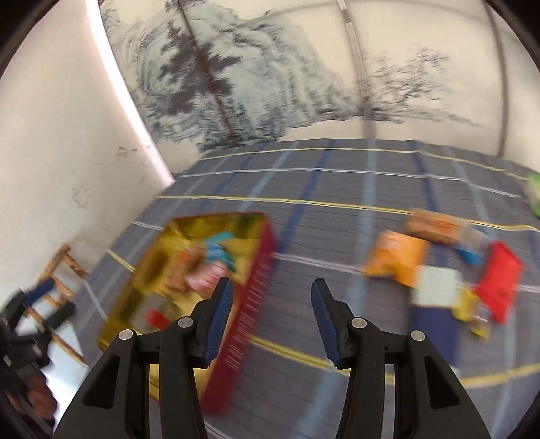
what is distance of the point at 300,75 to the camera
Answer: The scene depth at the point at 300,75 is 50.0 cm.
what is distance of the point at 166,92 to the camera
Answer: Relative to the camera, the point at 166,92 sits at a depth of 64.8 cm.
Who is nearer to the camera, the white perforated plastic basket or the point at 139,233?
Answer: I can't spot any white perforated plastic basket.
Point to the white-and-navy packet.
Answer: 435,297
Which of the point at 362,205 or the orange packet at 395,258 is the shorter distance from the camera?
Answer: The nearer to the camera, of the point at 362,205 and the orange packet at 395,258, is the orange packet at 395,258.
